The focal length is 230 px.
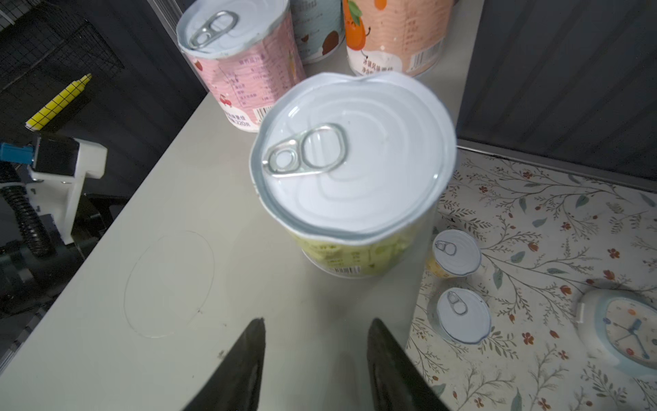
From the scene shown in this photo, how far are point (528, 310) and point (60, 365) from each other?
57.3cm

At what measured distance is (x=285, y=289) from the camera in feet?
0.422

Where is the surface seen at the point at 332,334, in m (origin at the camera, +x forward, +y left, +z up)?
(0.115, -0.008, -0.063)

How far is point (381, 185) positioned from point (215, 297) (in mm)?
114

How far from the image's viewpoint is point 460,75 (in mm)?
169

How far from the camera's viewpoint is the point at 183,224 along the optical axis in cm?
16.0

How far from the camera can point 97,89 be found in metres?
0.425

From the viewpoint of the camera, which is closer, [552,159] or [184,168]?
[184,168]

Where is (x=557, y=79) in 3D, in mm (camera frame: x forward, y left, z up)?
(386, -405, 189)

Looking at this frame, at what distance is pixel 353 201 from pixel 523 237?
0.522 metres

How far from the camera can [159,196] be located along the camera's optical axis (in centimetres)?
17.5

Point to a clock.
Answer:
[626, 331]

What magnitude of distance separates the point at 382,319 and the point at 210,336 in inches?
3.64

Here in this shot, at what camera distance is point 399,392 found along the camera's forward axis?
0.208 feet

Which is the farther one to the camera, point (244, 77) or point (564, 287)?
point (564, 287)

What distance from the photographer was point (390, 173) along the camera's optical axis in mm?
82

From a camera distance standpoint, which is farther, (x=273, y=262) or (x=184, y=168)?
(x=184, y=168)

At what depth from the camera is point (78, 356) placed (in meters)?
0.135
